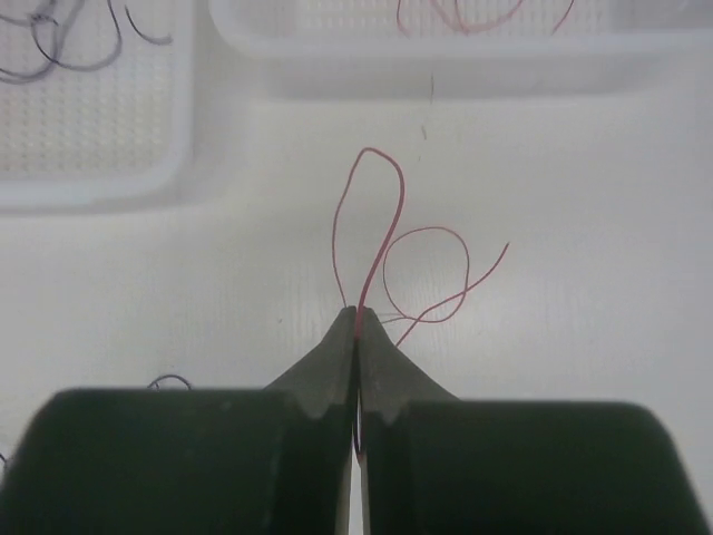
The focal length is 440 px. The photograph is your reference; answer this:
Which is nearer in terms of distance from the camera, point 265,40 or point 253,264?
point 265,40

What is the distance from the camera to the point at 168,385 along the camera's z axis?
0.363 m

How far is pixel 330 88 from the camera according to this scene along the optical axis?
372 millimetres

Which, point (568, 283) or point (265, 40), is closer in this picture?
point (265, 40)

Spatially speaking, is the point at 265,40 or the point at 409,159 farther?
the point at 409,159

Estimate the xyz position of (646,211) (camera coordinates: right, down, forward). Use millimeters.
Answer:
(244, -52, 363)

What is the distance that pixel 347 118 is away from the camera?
0.373 meters

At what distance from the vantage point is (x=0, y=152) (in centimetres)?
37.2

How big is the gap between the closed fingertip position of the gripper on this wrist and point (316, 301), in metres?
0.217

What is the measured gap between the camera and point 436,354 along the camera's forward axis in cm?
36.0

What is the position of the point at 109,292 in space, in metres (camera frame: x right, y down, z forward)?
(-0.212, 0.016, 0.369)

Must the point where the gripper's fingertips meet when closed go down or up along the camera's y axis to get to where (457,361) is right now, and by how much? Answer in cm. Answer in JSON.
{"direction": "down", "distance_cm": 5.5}

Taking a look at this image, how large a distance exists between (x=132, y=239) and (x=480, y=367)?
31.4cm

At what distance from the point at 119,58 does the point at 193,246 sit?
0.578ft

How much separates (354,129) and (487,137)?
113mm

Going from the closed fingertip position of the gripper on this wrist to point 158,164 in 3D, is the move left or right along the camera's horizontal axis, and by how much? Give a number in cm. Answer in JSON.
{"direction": "left", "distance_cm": 12.3}

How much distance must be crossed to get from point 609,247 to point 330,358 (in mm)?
343

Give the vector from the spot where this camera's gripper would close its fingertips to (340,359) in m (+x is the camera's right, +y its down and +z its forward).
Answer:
(-0.003, 0.002, -0.049)

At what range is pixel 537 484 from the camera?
0.029m

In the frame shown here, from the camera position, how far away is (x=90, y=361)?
1.199 ft

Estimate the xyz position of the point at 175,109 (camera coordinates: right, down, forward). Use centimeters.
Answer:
(-11.4, -10.3, 27.1)

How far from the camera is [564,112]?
1.211 feet

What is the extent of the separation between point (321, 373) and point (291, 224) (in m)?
0.290

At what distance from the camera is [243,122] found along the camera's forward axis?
374 millimetres

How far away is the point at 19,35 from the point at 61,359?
0.928ft
